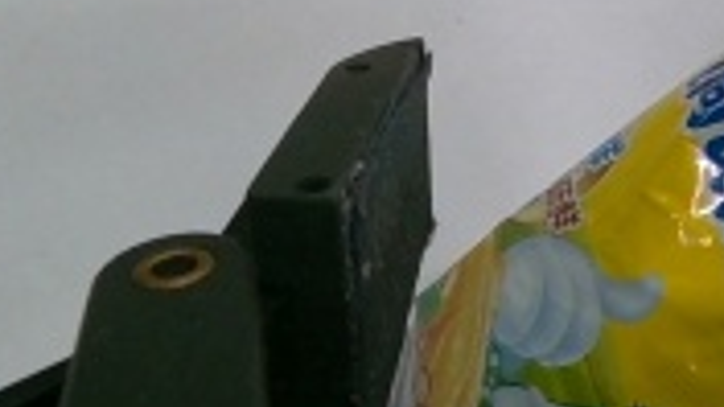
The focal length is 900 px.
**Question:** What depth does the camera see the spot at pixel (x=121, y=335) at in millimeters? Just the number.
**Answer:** 70

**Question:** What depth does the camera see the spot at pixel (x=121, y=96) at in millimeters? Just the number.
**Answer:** 245

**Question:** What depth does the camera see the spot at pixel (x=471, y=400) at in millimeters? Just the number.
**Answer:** 184

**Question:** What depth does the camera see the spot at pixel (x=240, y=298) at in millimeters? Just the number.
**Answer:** 72

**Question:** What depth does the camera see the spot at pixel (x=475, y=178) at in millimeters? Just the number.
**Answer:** 272

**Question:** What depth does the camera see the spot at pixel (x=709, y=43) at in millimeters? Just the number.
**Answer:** 333

